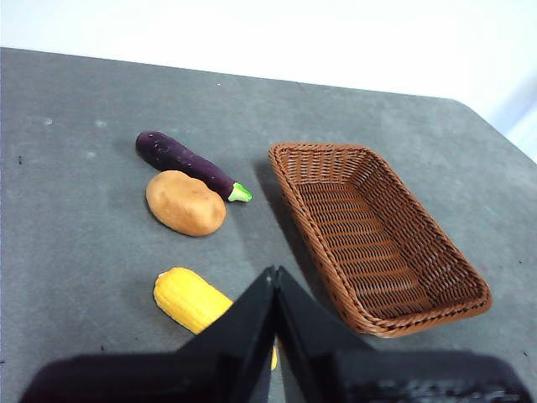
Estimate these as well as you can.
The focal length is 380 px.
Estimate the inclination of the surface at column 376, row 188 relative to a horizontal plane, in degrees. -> 76
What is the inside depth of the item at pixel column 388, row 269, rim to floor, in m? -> 0.06
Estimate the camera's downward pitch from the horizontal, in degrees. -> 40
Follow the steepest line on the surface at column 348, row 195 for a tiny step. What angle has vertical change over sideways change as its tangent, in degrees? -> 1
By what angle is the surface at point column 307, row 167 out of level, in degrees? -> 80
